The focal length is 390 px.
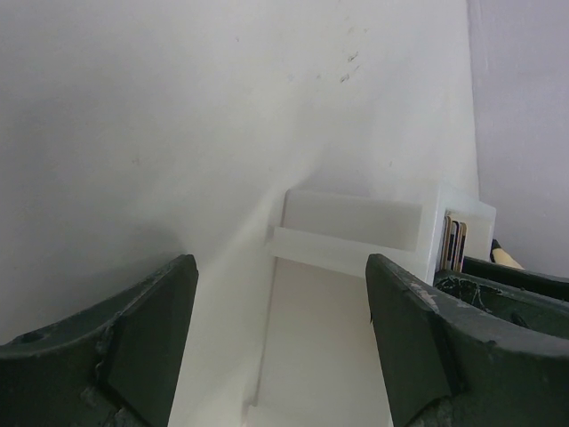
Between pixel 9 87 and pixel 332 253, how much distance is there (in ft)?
0.411

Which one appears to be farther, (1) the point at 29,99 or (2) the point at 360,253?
(2) the point at 360,253

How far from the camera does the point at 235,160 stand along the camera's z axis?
0.163m

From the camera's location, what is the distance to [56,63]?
105mm

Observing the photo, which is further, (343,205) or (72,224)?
(343,205)

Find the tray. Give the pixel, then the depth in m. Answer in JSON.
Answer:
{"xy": [350, 234], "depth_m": 0.173}

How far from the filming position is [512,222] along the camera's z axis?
0.543 meters

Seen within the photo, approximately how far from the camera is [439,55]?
13.47 inches

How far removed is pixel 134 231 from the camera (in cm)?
13.1

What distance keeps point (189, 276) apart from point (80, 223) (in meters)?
0.041

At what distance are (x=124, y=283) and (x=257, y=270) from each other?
6.8 centimetres

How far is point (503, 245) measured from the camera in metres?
0.581

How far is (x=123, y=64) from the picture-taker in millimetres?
120

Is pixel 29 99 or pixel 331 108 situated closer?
pixel 29 99

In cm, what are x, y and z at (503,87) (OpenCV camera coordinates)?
(24.4, -14.0, 42.5)

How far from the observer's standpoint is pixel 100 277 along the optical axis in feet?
0.403

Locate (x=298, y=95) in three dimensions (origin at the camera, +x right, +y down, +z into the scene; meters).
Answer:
(0.007, -0.059, 0.191)

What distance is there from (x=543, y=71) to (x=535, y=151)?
0.101 metres
